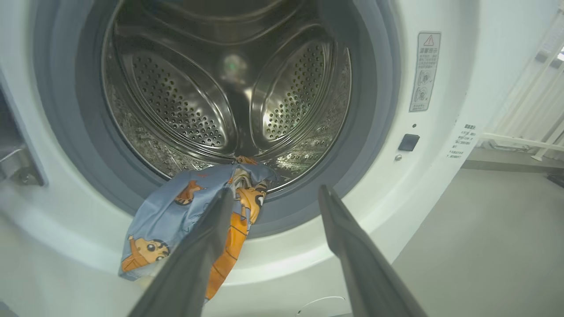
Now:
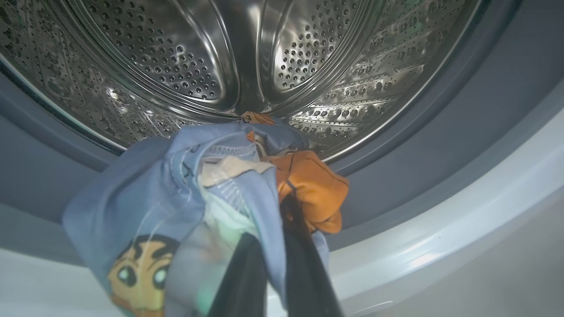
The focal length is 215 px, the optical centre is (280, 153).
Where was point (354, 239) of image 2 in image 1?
[280, 219]
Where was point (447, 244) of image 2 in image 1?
hidden
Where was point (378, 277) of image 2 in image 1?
[305, 253]
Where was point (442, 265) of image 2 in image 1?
hidden
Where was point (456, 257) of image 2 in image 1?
hidden
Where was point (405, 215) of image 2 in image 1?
[307, 206]
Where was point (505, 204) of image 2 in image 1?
[372, 204]
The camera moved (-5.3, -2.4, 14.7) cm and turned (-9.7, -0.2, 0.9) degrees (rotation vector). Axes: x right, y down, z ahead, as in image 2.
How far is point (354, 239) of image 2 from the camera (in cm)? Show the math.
In image 1: (280, 219)
Lens distortion: small
With the camera's turn undone = (280, 219) rotated by (9.7, 0.2, -0.9) degrees = (281, 181)
Disparity in x = 281 - 354 = -73 px
Pixels from centre = 281 - 280 = 1 px
Depth = (focal length * move right - pixels from centre * move ahead) / disparity = (215 * (-5.3) - 1 * 14.7) / (-73) = (-1139.5 - 14.7) / (-73) = -1154.2 / (-73) = 15.8 cm
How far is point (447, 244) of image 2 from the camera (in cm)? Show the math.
In image 1: hidden, so can't triangulate
Depth: about 19.3 cm
